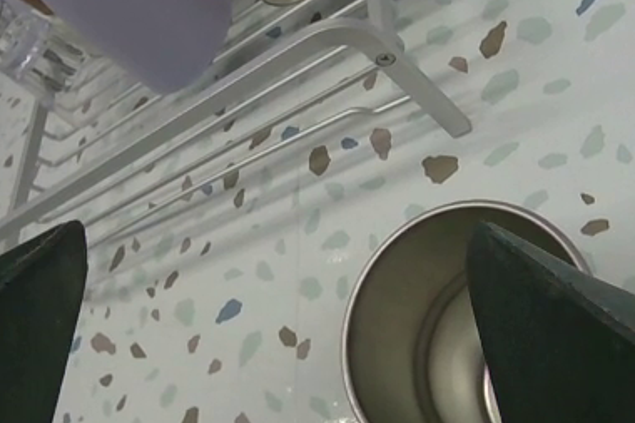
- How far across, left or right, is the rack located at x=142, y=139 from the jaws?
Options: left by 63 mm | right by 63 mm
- left by 63 mm
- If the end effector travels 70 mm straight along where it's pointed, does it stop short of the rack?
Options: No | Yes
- Yes
